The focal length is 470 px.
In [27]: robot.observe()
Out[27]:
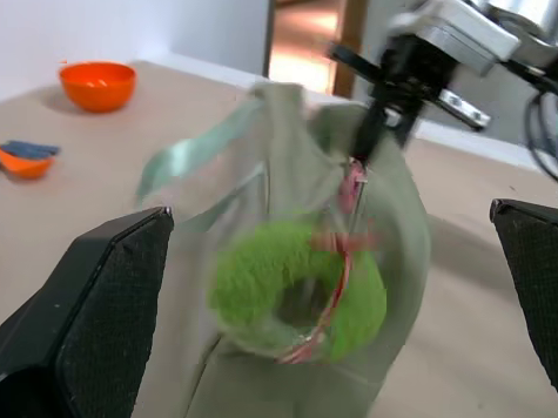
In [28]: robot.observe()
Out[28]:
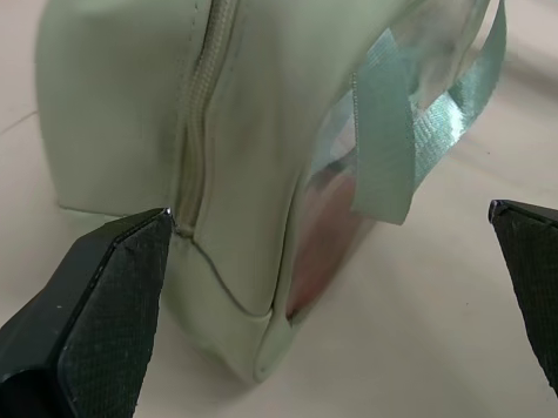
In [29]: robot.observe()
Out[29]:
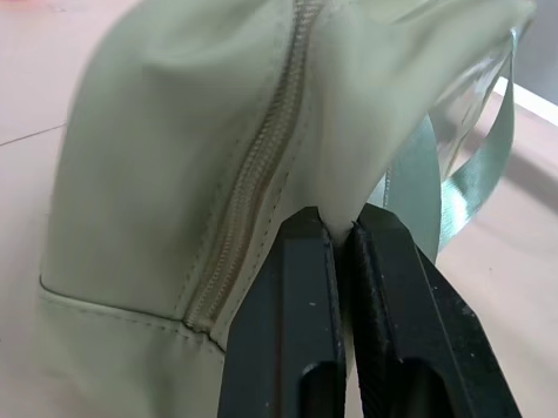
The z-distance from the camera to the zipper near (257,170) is 11 cm.
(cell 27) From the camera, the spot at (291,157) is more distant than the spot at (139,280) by 17 cm.
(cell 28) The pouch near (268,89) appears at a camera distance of 11 cm.
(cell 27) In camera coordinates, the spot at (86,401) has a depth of 6 cm.
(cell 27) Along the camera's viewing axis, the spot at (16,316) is 7 cm out.
